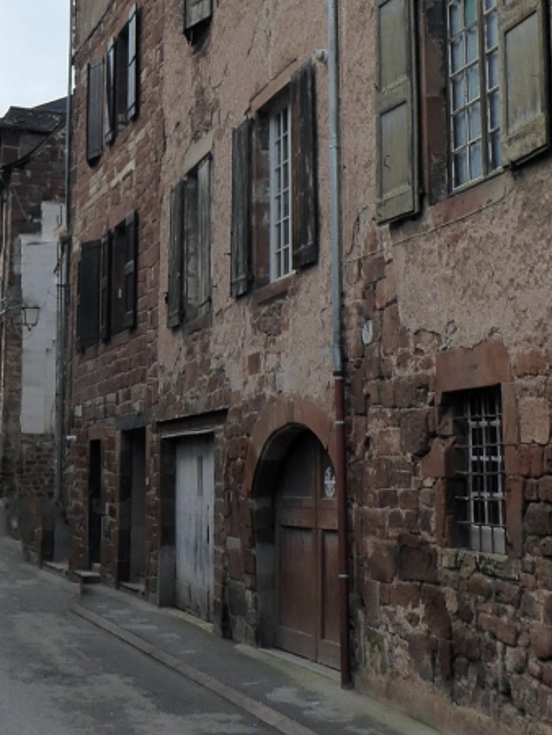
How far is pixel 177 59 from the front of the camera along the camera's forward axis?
1533 centimetres

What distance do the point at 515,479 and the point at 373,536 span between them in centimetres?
223

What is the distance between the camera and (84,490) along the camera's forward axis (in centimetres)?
1931

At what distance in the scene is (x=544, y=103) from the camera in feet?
23.7

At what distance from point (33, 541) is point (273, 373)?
11.6 m

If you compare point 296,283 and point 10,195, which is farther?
point 10,195

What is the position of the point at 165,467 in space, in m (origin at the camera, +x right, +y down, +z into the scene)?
(-1.32, 1.19, 15.45)

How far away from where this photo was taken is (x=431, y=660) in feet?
28.7

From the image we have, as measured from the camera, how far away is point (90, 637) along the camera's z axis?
1314 cm

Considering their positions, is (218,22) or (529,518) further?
(218,22)

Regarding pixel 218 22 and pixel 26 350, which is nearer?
pixel 218 22

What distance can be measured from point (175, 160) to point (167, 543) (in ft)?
14.9

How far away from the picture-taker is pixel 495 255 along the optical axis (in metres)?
7.92

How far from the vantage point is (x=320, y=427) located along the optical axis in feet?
35.0

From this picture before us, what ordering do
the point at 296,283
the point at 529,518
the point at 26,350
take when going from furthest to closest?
the point at 26,350 → the point at 296,283 → the point at 529,518

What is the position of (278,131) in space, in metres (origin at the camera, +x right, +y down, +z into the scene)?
(0.02, -2.26, 12.28)

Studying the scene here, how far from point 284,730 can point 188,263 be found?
695cm

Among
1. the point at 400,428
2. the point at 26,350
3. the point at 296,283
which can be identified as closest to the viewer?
the point at 400,428

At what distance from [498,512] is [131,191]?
33.1ft

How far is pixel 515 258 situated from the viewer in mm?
7697

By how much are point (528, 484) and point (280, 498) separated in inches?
194

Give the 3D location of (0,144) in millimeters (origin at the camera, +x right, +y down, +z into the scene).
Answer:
(-7100, -5749, 32705)

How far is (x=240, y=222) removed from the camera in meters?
12.6
